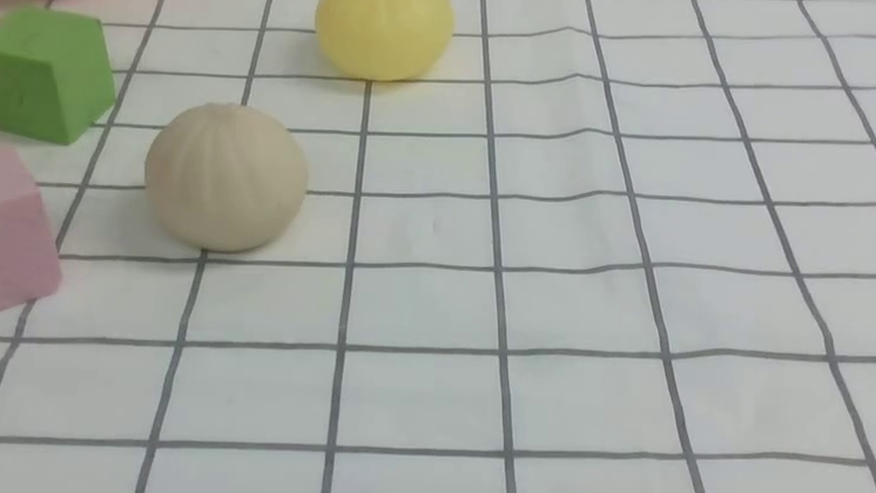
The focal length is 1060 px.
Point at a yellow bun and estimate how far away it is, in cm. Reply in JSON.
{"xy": [385, 21], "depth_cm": 40.8}
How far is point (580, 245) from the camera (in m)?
0.354
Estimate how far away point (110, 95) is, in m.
0.415
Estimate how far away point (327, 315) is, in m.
0.328
